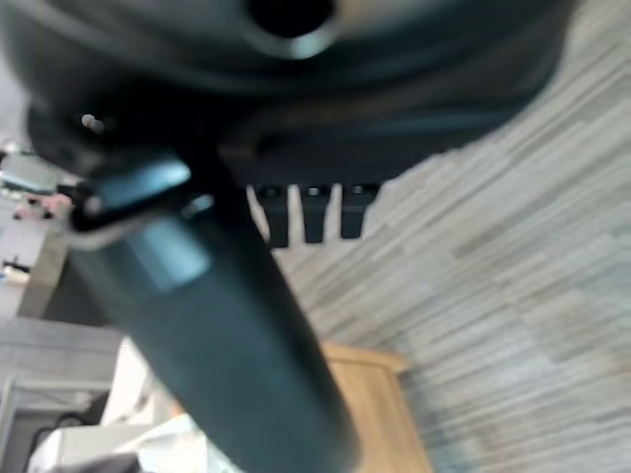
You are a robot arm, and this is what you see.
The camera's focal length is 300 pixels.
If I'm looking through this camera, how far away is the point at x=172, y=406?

84.6 cm

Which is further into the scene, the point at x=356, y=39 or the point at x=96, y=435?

The point at x=96, y=435

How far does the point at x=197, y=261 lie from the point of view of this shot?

6.2 cm

